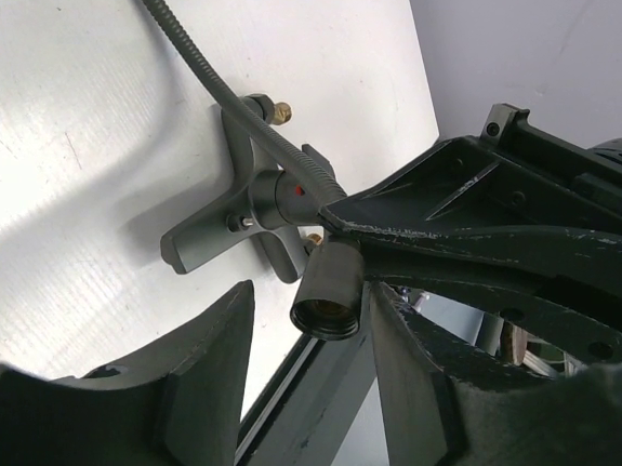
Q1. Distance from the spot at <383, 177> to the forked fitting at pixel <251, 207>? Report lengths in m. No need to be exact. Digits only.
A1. 0.31

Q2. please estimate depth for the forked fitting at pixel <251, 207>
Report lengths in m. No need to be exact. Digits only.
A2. 0.35

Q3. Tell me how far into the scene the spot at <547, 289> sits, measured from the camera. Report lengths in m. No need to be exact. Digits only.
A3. 0.16

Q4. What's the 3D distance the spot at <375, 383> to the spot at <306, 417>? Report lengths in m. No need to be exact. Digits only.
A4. 0.16

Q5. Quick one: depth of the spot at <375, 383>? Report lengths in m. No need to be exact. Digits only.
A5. 0.60

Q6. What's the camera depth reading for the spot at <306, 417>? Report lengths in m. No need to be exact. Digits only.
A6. 0.47

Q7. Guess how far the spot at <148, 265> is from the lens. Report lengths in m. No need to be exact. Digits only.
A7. 0.32

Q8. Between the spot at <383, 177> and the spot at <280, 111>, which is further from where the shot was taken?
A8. spot at <383, 177>

